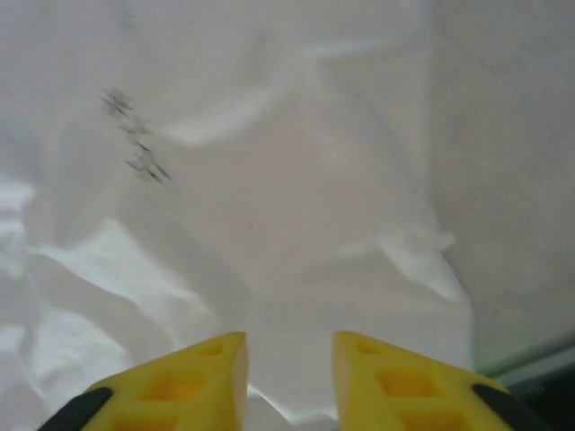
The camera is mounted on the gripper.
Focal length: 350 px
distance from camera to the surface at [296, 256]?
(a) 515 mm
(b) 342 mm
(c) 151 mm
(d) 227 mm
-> d
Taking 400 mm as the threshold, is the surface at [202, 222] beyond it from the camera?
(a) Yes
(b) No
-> b
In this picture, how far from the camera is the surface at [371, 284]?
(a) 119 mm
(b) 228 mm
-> b
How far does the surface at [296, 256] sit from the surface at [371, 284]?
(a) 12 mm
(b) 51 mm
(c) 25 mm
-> b
